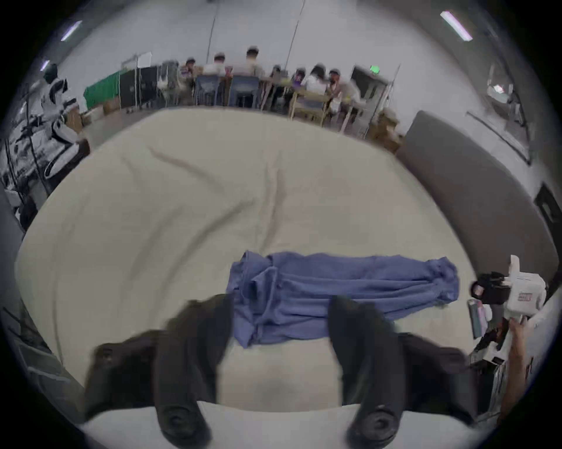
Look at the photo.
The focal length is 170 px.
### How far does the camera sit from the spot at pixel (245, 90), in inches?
Approx. 83.5in.

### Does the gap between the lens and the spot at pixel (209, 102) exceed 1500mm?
Yes.

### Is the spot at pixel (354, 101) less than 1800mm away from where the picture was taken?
No.

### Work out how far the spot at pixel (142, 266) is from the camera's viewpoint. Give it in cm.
Approx. 21.8cm.

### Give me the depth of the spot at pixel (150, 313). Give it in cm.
Approx. 17.5cm.

